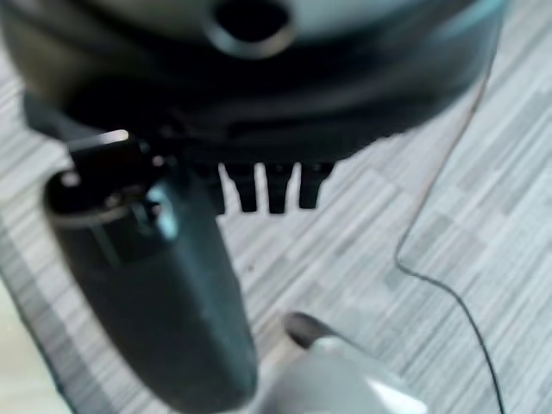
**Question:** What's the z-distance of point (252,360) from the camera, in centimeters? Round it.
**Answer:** 11 cm

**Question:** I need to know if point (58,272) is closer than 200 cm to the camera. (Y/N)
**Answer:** Y

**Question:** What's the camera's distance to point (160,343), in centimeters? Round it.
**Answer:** 8 cm

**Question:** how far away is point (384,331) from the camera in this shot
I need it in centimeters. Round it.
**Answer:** 55 cm

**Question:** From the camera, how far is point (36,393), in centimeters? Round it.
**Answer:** 47 cm

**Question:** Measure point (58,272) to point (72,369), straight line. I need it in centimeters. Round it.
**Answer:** 26 cm

